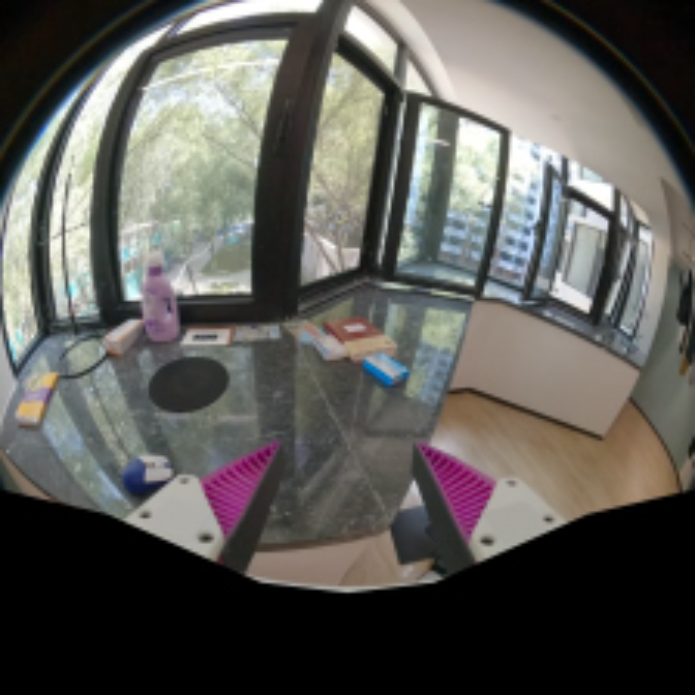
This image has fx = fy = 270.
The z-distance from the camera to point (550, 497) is 1.2 m.
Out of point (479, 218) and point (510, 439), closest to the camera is point (479, 218).
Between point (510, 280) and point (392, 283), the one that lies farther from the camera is point (510, 280).
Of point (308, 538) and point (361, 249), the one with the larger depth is point (361, 249).
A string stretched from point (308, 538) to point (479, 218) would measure 1.7 m.
